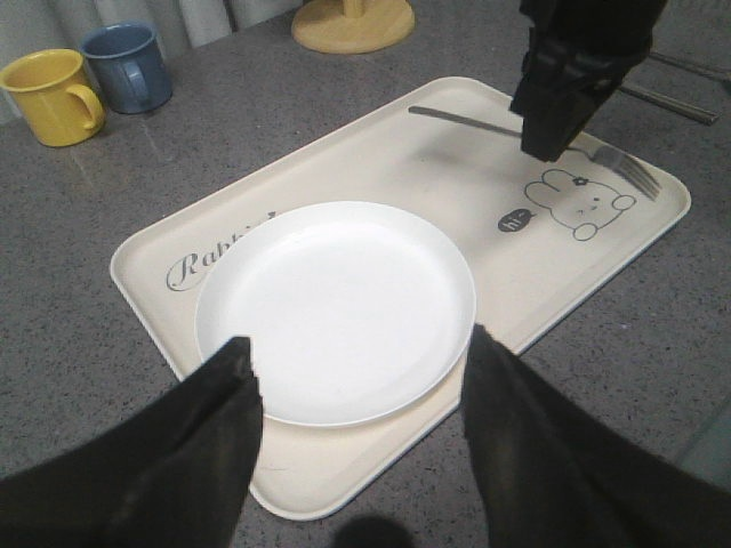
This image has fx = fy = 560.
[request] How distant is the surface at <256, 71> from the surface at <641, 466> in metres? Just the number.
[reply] 0.620
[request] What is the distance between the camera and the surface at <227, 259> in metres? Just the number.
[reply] 0.397
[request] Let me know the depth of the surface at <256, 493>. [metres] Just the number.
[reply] 0.291
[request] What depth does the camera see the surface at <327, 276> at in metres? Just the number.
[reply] 0.399
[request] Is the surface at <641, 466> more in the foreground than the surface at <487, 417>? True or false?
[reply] true
